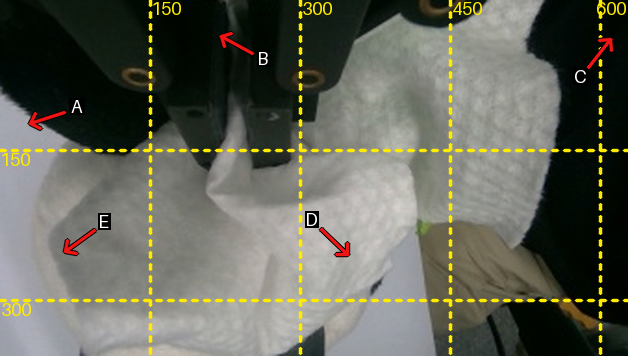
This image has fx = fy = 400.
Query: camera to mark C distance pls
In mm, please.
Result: 245 millimetres.
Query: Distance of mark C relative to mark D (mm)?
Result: 245 millimetres.
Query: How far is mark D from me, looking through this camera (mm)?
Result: 94 millimetres.
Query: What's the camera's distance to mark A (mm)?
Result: 192 millimetres.
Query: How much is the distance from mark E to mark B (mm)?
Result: 59 millimetres.
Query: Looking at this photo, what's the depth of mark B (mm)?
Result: 78 millimetres.
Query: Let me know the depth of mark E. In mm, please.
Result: 87 millimetres.
